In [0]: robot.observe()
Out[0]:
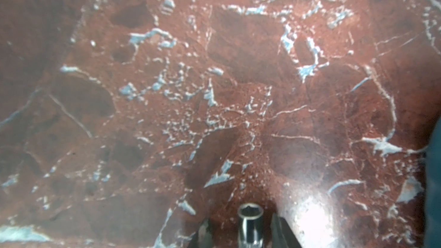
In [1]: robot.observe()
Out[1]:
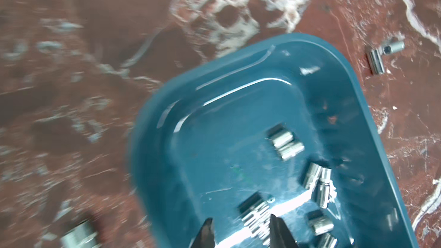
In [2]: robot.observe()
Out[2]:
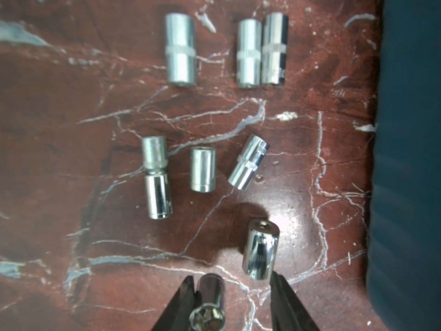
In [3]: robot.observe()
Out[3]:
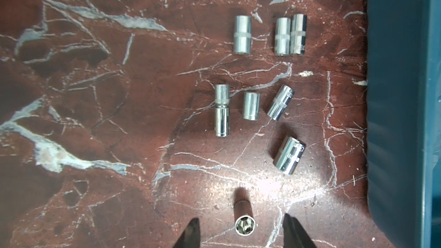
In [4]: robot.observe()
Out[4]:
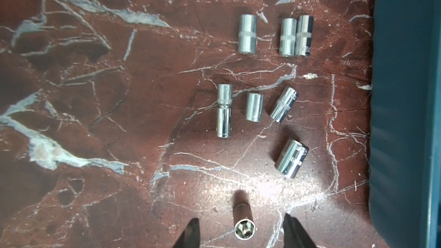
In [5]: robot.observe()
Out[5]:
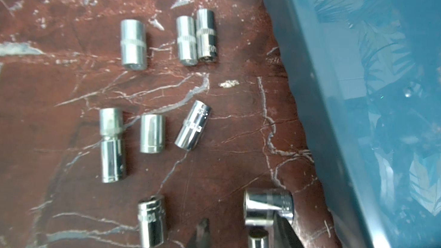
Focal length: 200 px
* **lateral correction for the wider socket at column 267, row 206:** right
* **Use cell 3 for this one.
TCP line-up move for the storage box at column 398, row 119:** right by 96 millimetres; up by 28 millimetres
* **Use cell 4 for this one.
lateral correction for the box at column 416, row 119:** right
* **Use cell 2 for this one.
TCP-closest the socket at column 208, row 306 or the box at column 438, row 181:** the socket
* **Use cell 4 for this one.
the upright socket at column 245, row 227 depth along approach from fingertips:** 35 millimetres
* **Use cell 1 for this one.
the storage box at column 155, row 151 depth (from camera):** 151 millimetres
